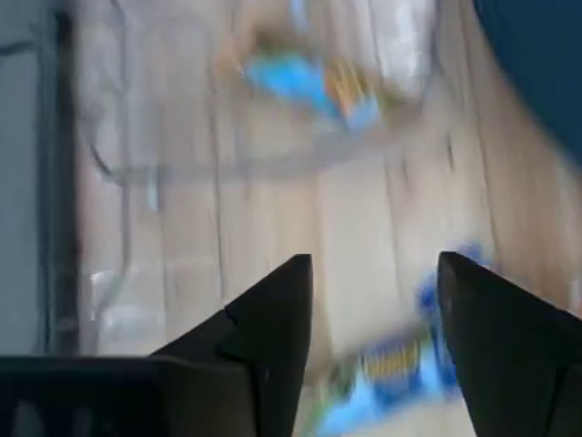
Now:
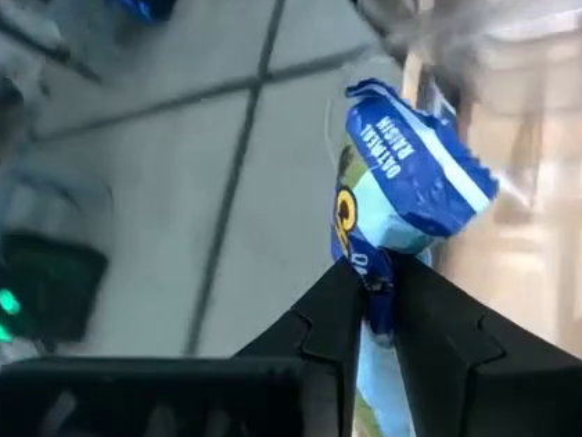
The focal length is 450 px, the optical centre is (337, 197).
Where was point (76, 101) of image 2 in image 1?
out of view
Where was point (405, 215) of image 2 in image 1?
moved
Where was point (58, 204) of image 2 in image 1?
out of view
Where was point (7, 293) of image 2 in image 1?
out of view
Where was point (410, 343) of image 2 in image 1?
on the gripper
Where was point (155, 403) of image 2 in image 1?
on the gripper
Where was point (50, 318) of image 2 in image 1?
out of view
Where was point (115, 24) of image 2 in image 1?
out of view
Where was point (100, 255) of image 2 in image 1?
out of view
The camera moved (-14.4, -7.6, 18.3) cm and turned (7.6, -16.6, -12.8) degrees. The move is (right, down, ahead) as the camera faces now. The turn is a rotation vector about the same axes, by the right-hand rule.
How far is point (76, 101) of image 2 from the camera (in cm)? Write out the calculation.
Same point in image 1: out of view, so can't triangulate
Estimated depth ≈ 333.9 cm
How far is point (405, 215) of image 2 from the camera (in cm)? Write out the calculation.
Same point in image 1: it moved, so can't triangulate
Estimated depth ≈ 8.6 cm
